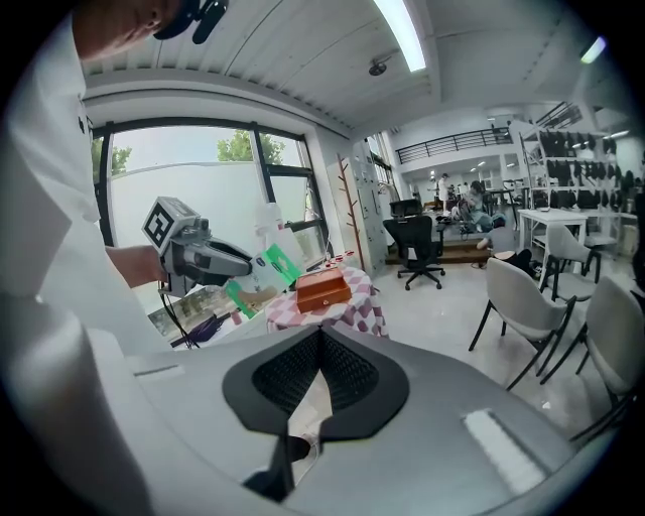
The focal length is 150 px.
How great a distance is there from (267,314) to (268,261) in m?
0.560

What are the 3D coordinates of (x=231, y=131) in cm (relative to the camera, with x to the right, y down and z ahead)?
(-112.4, -148.7, 141.5)

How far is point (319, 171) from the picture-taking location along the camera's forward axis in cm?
227.1

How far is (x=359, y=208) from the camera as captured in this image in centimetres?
204.3

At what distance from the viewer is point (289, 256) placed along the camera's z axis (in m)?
0.818

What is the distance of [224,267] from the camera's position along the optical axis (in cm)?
20.9

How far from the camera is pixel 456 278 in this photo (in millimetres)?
1613

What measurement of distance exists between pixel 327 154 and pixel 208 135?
68.06 inches

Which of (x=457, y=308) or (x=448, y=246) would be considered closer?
(x=457, y=308)

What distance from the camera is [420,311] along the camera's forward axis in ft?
4.369

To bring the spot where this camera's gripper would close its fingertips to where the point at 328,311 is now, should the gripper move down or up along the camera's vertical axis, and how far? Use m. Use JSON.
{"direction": "down", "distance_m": 0.191}

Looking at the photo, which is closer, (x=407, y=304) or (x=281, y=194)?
(x=407, y=304)

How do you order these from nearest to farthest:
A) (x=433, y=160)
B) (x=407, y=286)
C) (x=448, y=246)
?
(x=407, y=286), (x=448, y=246), (x=433, y=160)

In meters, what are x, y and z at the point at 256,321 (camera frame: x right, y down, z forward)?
(-0.621, 0.652, 1.293)

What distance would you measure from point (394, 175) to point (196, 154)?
7.129m

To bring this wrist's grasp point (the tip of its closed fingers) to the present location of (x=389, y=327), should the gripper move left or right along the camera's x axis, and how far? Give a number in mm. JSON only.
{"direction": "right", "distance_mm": 635}

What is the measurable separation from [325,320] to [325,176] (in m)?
2.226

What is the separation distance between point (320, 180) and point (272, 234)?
1861 millimetres

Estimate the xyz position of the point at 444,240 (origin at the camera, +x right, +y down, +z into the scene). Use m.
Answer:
(2.331, -0.230, 2.462)

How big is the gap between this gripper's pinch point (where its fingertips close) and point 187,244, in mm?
223

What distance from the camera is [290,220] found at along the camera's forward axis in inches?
84.38

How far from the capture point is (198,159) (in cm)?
117.5

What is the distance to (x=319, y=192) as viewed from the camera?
2.406 meters

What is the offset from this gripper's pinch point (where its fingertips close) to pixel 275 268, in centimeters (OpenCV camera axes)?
(-6.8, -2.7, 13.0)

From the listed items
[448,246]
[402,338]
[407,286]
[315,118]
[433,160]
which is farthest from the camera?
[433,160]

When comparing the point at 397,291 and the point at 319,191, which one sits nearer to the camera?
the point at 397,291

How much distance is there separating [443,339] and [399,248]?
110.8 cm
